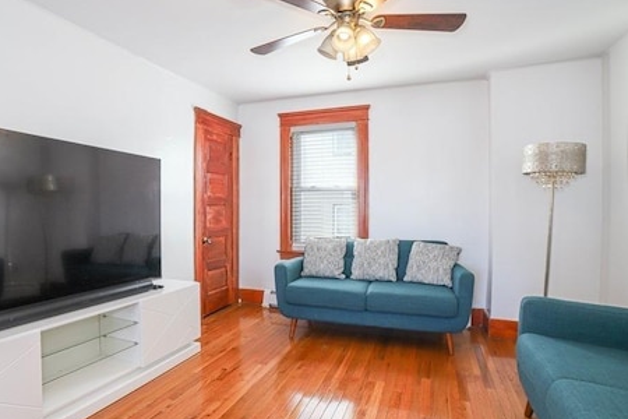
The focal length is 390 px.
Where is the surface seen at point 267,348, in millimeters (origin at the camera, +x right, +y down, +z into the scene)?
(-420, 1215, 3325)

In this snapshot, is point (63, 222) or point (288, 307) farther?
point (288, 307)

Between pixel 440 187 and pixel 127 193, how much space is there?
319 cm

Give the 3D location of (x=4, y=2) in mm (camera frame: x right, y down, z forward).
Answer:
(-1872, -1253, 2206)

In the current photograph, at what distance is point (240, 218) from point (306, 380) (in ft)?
8.67

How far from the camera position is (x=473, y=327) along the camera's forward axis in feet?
13.9

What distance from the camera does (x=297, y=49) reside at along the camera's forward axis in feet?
10.7

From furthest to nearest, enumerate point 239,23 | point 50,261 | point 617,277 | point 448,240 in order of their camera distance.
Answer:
point 448,240
point 617,277
point 239,23
point 50,261

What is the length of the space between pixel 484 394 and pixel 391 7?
2.64m

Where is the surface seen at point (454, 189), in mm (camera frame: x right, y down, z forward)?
(1480, -211, 4349)

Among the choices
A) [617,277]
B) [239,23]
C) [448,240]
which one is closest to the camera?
[239,23]

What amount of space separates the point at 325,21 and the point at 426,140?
205 cm

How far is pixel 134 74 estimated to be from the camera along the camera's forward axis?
3.24 metres

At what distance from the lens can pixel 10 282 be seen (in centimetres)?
193

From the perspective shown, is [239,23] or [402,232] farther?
[402,232]

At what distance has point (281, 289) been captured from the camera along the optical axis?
3670 mm

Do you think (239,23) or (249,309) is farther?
(249,309)

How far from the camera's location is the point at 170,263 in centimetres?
366

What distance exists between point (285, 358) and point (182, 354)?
32.7 inches

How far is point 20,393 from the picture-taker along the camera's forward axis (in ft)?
5.70

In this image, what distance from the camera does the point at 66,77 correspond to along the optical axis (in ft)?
8.57

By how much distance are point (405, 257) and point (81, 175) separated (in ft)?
9.95

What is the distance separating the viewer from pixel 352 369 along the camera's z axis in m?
2.97
